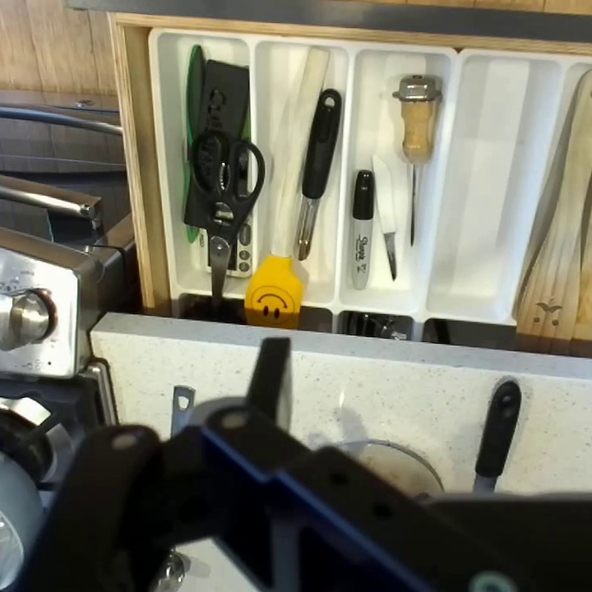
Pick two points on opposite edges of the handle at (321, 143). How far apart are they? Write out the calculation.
Physical size ≈ 11.3 cm
Endpoints: (311, 198), (333, 89)
Size in the image = √((333 - 311)² + (198 - 89)²) = 111 px
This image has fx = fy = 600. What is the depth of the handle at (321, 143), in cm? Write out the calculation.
Distance = focal length × physical size / size in the image = 600 × 11.3 / 111 = 61.1 cm
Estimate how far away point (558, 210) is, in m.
0.613
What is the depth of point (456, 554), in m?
0.074
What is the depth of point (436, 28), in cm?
47.6
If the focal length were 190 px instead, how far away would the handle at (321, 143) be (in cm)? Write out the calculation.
Distance = focal length × physical size / size in the image = 190 × 11.3 / 111 = 19.3 cm
